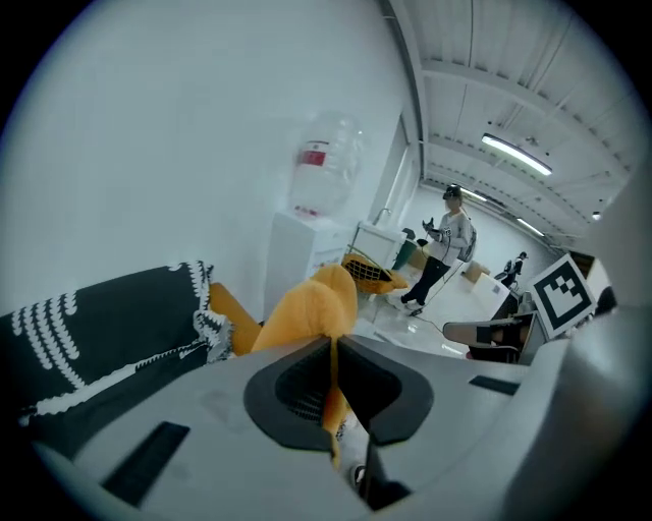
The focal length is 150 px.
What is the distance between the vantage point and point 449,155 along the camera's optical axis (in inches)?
104.13

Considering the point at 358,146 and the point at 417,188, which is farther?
the point at 417,188

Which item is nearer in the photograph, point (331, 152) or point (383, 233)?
point (331, 152)

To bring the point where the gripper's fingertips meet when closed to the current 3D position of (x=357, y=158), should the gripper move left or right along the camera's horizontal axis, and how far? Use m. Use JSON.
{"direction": "right", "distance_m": 0.111}

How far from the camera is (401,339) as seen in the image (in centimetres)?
126.4

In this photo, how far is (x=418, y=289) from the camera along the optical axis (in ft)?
5.898

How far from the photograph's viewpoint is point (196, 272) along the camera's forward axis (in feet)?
1.413

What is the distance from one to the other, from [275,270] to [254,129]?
62.2cm

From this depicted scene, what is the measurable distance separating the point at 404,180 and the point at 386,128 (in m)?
2.412

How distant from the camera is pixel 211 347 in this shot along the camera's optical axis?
0.394m

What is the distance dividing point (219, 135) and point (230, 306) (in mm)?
572

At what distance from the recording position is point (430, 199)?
4643 mm

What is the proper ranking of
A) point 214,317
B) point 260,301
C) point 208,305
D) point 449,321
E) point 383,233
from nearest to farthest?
point 214,317
point 208,305
point 260,301
point 383,233
point 449,321

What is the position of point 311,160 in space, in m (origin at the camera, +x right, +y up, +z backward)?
(-0.076, 0.401, -0.543)

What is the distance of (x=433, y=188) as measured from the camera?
4.464 metres

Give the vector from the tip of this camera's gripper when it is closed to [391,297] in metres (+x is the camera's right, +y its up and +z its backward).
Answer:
(0.801, -0.431, -1.811)

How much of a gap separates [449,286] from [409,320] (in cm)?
244.8

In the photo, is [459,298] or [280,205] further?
[459,298]

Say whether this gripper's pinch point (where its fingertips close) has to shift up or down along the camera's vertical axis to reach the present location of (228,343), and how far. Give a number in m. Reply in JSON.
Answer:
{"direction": "down", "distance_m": 0.201}

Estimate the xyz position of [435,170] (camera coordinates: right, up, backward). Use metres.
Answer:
(3.134, 2.715, -3.665)

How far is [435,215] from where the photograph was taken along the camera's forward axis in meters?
4.658

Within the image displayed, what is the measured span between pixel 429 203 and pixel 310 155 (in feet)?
18.681

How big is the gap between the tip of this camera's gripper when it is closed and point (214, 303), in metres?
0.562

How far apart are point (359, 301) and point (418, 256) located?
270.4 centimetres

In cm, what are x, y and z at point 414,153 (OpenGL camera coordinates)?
(186.2, 241.1, -275.5)

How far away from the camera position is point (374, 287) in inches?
34.81

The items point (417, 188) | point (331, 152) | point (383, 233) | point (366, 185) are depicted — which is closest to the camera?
point (331, 152)
